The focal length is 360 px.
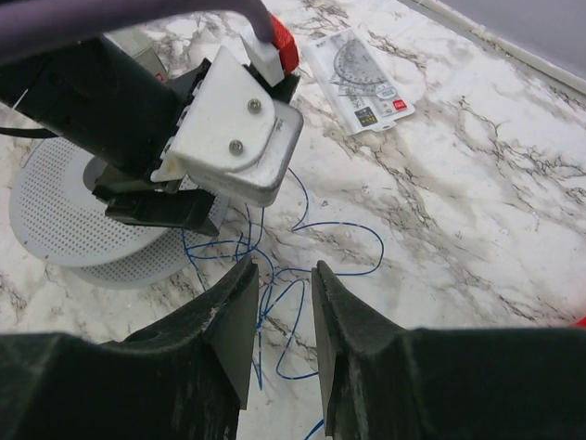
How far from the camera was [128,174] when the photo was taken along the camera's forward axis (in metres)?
0.197

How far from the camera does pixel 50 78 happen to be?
16.1cm

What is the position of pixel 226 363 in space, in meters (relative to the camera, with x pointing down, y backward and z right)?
(0.034, -0.086, -0.016)

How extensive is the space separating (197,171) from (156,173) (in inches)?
1.52

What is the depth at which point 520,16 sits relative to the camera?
425 millimetres

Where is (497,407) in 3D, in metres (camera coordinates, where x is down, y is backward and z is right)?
(0.015, -0.029, 0.016)

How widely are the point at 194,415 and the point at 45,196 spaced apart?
1.173 ft

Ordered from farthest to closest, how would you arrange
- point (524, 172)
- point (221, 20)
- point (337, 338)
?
point (221, 20) > point (524, 172) > point (337, 338)

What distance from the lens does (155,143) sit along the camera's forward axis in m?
0.192

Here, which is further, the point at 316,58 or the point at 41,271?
the point at 316,58

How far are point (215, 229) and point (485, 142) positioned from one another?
29.2cm

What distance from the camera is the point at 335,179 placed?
38.3 centimetres

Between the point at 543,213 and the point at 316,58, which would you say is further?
the point at 316,58

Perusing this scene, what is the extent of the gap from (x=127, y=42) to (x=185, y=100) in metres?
0.344

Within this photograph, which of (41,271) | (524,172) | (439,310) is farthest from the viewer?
(41,271)

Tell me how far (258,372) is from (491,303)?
20.6 cm

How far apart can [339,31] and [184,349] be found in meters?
0.513

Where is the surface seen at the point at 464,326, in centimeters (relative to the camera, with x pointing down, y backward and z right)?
(8.8, -29.7, 14.2)

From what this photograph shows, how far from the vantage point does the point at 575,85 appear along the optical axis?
0.393 m

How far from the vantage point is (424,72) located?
436 mm

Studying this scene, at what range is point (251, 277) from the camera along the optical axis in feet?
0.419

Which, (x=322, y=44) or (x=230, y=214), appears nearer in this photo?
(x=230, y=214)

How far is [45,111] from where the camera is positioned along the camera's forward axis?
0.167 metres
